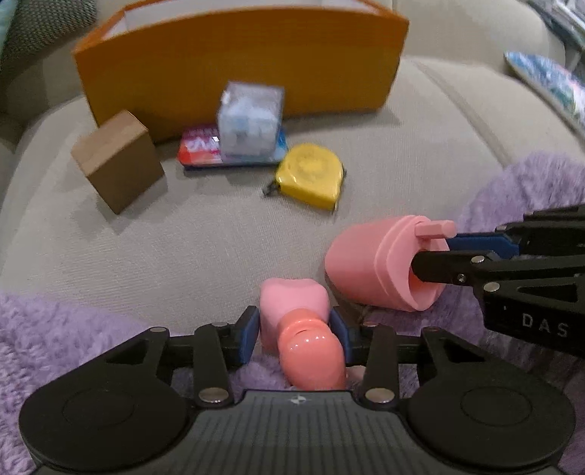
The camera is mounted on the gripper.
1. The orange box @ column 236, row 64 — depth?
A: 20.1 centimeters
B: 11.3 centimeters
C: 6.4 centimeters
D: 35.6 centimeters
A
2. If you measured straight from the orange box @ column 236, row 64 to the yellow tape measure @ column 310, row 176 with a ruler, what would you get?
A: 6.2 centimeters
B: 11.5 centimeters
B
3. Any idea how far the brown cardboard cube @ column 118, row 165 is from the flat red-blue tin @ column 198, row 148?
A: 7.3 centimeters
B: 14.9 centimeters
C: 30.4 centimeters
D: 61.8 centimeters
A
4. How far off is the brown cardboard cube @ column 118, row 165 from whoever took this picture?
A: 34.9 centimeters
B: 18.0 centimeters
B
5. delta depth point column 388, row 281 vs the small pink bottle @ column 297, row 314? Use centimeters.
2.1 centimeters
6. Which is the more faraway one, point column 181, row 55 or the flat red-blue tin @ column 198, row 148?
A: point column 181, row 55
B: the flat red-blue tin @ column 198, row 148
B
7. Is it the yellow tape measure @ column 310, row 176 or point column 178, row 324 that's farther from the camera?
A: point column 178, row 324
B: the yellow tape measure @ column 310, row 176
B
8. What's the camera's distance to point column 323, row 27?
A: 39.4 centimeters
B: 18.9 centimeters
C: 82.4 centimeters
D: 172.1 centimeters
B
